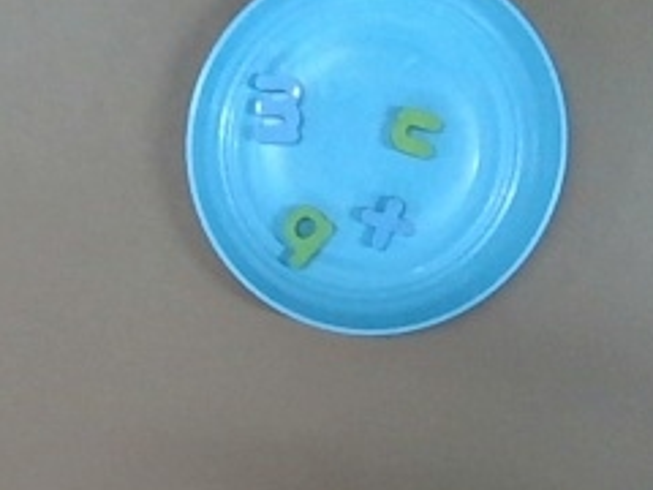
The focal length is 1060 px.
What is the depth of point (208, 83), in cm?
55.5
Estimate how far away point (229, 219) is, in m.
0.576
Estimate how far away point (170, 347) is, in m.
0.605
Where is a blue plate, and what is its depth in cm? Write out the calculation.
Location: (376, 132)
Edge pixels: (189, 142), (564, 142)
Apparent size = 564 - 189 = 375 px
Real size: about 19.7 cm
Depth = focal length * real size / apparent size = 1060 * 19.7 / 375 = 55.7 cm
